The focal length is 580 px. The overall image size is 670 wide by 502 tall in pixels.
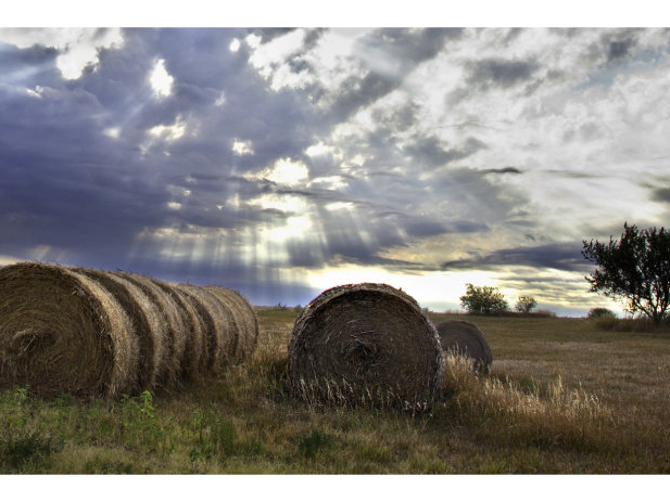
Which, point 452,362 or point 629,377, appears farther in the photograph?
point 629,377

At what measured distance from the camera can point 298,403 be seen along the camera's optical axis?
870 centimetres

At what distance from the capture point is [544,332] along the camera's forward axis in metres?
30.1

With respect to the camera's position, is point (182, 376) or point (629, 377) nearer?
point (182, 376)

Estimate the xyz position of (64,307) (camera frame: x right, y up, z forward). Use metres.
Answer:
(-3.90, -0.82, 8.16)

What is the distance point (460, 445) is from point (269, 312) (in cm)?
3485

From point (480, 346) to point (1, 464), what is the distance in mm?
10591

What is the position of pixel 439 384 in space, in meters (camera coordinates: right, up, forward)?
(1.55, -2.00, 8.70)

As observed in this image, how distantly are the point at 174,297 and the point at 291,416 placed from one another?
390cm

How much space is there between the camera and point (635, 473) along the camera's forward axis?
19.8 ft

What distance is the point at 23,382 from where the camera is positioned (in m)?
8.26

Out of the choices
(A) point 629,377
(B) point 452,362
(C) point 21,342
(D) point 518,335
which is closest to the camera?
(C) point 21,342

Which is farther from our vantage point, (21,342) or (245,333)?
(245,333)

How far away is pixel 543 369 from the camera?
15.1 metres

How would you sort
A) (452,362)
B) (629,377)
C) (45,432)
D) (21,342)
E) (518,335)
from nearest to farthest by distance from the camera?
1. (45,432)
2. (21,342)
3. (452,362)
4. (629,377)
5. (518,335)

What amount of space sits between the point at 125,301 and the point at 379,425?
4.25 metres

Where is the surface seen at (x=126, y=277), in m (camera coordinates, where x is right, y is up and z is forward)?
(-3.69, -0.46, 10.04)

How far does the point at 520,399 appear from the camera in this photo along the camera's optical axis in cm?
801

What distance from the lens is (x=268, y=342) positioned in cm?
1408

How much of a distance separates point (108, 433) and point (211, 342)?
495 centimetres

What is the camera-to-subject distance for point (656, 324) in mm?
32229

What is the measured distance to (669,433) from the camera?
7.68 metres

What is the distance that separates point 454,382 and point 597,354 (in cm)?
1256
